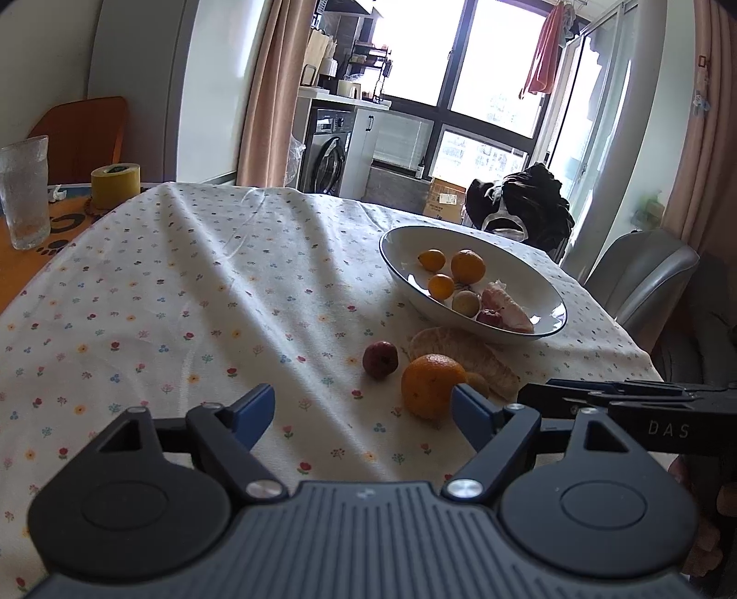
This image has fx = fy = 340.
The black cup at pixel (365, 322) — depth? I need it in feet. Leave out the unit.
not in the image
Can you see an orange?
yes
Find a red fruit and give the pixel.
(380, 360)
